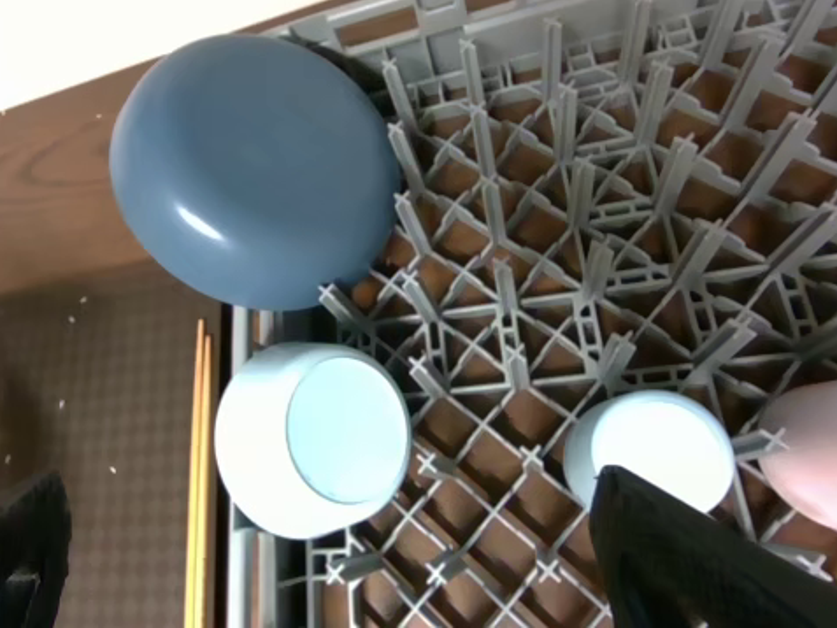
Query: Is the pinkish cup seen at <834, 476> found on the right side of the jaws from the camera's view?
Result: Yes
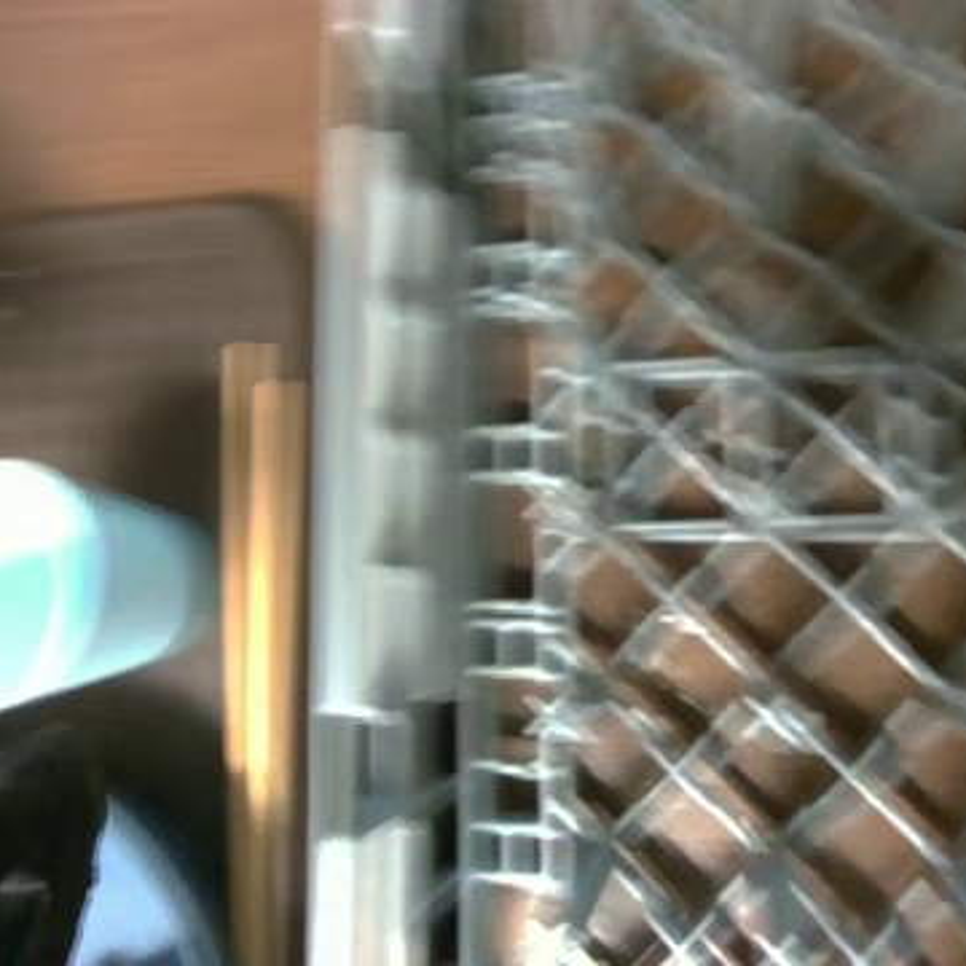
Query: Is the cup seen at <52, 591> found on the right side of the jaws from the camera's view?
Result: No
